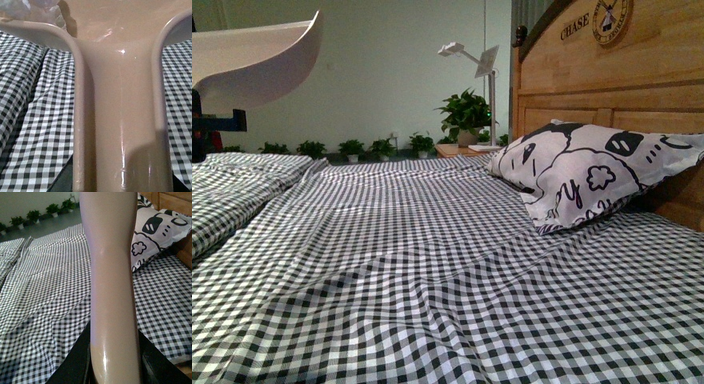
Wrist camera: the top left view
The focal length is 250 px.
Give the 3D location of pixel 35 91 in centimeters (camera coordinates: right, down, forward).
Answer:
(-15.3, -1.0, 63.0)

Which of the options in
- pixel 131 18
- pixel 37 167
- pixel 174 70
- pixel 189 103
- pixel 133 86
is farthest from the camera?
pixel 174 70

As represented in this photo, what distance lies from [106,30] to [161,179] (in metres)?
0.107

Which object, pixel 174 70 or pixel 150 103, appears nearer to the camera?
pixel 150 103

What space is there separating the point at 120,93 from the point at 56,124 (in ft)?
1.449

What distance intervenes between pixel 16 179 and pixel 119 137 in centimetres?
37.5

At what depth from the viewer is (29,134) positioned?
503 millimetres

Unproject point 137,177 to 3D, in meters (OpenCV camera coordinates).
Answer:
(0.013, 0.026, 0.079)

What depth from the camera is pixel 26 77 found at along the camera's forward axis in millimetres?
612

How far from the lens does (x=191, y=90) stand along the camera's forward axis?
2.048ft

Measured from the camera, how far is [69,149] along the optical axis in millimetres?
466

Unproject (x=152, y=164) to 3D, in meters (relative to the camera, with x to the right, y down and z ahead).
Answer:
(0.018, 0.021, 0.077)

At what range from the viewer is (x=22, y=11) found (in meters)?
0.107

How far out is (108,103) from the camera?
3.69 inches

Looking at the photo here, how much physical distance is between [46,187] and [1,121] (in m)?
0.151

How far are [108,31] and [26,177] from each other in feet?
1.101

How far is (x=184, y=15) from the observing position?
0.090 m

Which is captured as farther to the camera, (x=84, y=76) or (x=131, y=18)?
(x=131, y=18)

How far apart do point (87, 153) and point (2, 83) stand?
1.660ft

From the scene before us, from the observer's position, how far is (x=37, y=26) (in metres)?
0.098

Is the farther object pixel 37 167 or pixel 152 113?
pixel 37 167

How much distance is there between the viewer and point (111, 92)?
0.096 meters

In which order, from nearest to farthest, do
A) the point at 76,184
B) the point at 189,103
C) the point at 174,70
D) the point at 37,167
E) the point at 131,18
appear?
the point at 76,184 < the point at 131,18 < the point at 37,167 < the point at 189,103 < the point at 174,70
